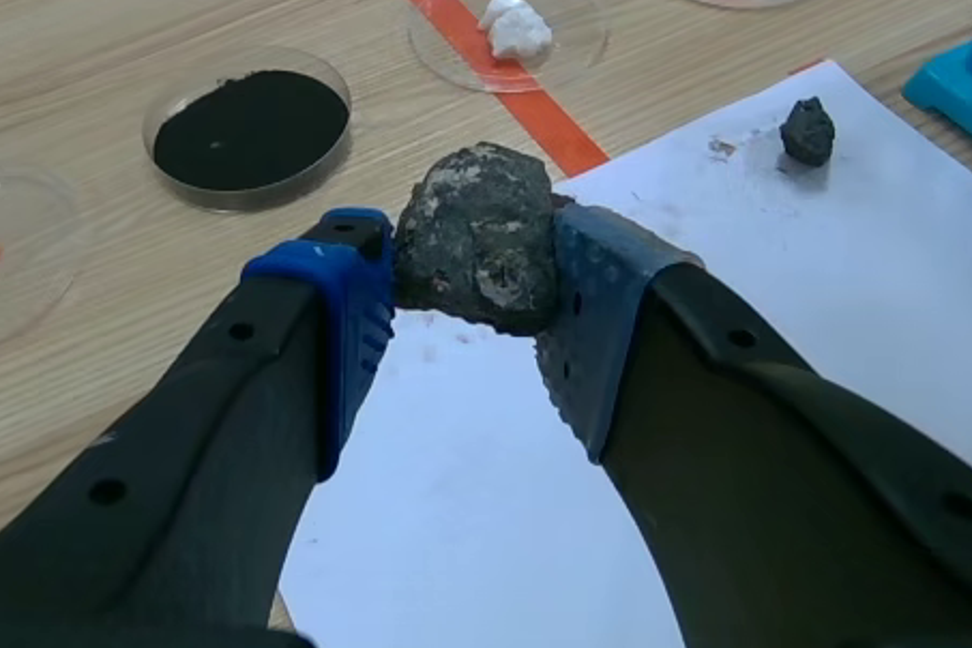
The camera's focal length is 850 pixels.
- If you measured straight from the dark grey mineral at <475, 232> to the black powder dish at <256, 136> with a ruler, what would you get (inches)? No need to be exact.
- Just about 9in.
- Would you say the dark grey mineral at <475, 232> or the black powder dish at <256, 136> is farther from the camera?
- The black powder dish is the more distant one.
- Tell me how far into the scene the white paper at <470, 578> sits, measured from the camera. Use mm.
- 244mm, roughly.
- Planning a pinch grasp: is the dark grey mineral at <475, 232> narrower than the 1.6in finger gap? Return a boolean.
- true
